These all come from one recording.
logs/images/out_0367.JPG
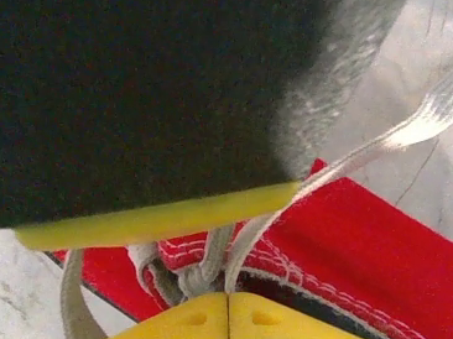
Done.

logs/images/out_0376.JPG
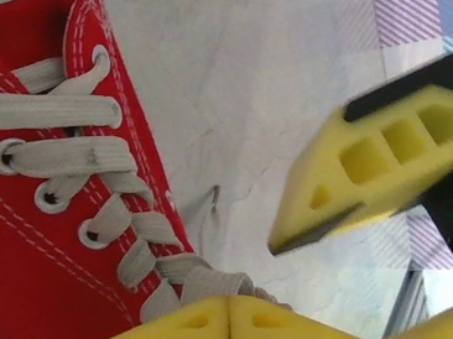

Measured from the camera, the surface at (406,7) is 70 cm away.
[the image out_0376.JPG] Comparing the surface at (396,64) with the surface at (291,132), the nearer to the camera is the surface at (291,132).
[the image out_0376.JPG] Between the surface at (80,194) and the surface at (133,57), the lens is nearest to the surface at (80,194).
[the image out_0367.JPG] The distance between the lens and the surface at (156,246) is 11 cm.
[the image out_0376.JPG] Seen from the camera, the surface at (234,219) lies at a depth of 28 cm.
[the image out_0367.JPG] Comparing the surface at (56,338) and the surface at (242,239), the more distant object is the surface at (56,338).
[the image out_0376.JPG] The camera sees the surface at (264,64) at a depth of 33 cm.
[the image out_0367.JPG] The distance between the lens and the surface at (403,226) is 12 cm.
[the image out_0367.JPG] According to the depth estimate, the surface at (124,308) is 16 cm from the camera.
